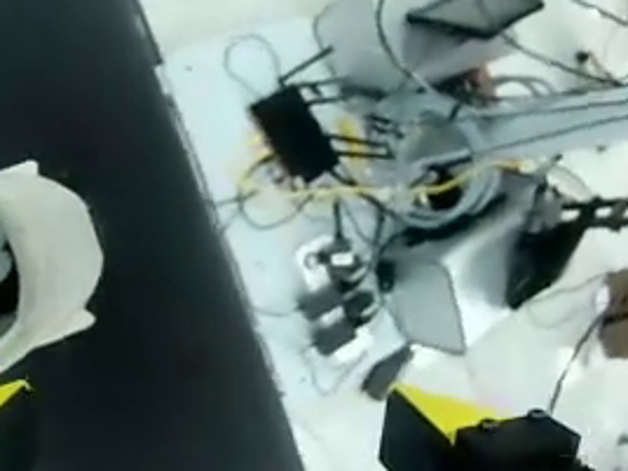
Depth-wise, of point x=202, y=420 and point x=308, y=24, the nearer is point x=202, y=420.
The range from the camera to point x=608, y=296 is 187.5 cm.
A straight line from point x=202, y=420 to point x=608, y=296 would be 210.7 cm long.
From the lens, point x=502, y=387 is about 152.6 cm away.
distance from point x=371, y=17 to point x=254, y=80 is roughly 28.0 cm
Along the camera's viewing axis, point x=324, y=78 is 102.4 cm out.
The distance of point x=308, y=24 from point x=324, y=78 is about 13.5 cm.
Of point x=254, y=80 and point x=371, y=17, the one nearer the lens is point x=371, y=17.
